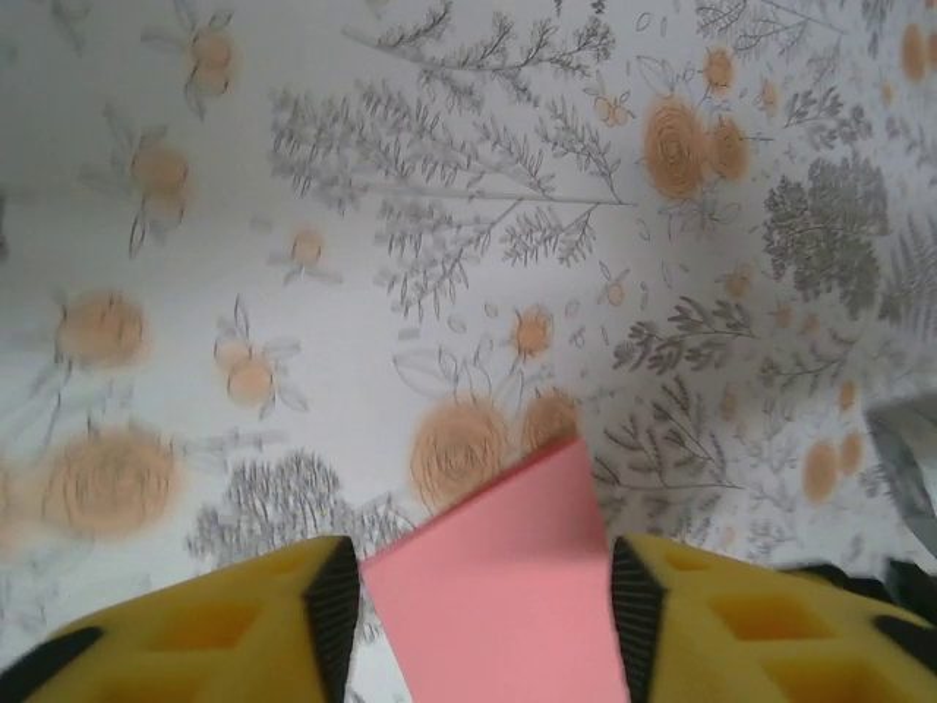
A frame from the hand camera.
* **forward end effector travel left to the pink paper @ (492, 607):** 82 millimetres
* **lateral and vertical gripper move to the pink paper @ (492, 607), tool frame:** right by 5 millimetres and down by 108 millimetres
